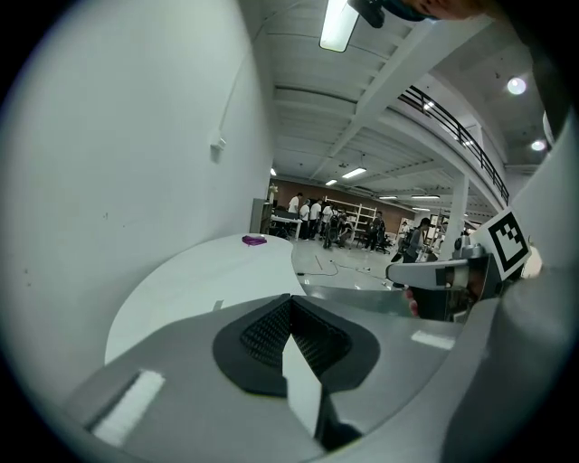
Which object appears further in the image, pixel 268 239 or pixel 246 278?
pixel 268 239

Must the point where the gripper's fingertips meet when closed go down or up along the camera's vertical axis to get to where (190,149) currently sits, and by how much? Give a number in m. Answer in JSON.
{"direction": "up", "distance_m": 0.398}

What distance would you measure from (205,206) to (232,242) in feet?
0.888

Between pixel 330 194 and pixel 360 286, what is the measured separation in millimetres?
3615

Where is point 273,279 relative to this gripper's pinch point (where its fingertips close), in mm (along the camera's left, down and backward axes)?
(67, 151, -409)

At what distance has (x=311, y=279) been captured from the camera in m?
2.510

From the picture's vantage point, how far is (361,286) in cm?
247.0

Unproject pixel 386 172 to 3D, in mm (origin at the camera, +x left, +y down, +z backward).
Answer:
(-3027, -1733, -3492)

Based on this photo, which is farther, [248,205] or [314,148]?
[314,148]

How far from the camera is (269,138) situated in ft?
5.907

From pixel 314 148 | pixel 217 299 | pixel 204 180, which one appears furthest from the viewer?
pixel 314 148

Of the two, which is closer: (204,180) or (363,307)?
(204,180)

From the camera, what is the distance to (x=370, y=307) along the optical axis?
1.465 m

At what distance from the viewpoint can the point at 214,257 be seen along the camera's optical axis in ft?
1.940

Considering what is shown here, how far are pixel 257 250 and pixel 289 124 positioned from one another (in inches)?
106.87

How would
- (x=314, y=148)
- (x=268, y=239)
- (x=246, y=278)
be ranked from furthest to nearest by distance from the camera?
(x=314, y=148) > (x=268, y=239) > (x=246, y=278)

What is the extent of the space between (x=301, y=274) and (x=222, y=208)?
7.188 ft

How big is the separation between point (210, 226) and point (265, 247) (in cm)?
37.3

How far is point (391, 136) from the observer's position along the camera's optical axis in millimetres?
1517

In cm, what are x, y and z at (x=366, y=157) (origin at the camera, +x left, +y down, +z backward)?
(-204.3, -184.5, -303.5)

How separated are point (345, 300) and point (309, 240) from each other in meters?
3.731

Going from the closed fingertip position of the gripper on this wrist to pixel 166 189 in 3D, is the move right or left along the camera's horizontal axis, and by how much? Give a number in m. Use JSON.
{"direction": "left", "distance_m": 0.467}

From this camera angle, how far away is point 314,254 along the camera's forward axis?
3.903m

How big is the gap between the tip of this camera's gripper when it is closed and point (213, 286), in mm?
411

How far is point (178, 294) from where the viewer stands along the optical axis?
0.315 metres

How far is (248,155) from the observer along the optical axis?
1.186 m

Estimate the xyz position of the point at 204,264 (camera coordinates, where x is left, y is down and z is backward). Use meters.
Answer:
(0.349, 0.152, -0.509)
